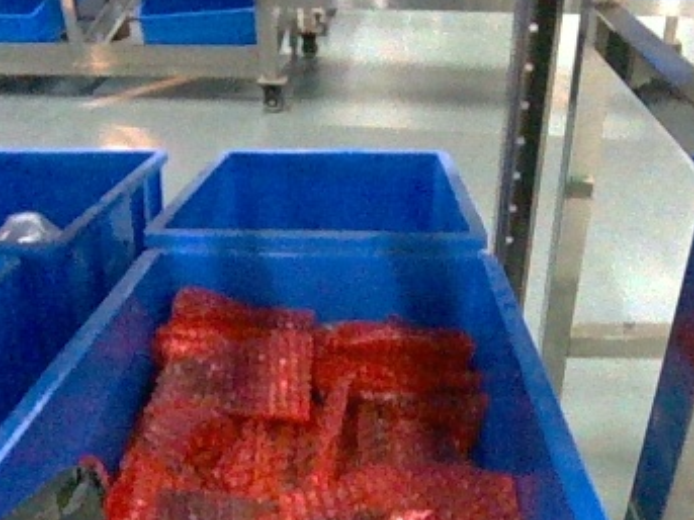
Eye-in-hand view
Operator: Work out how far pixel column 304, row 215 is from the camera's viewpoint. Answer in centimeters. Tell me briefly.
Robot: Relative to the camera, pixel column 304, row 215 sits at a depth of 127.1 cm.
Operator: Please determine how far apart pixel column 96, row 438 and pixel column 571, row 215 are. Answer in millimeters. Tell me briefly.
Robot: Measured in 3D, the distance from pixel column 96, row 438 to pixel column 571, row 215 is 681 mm.
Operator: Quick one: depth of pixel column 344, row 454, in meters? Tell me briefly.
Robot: The camera is separated from pixel column 344, row 454 by 0.640 m.
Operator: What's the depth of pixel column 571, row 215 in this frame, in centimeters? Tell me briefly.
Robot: Pixel column 571, row 215 lies at roughly 104.7 cm from the camera.
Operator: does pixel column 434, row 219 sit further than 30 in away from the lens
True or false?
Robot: True.
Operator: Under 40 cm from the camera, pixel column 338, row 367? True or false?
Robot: False.
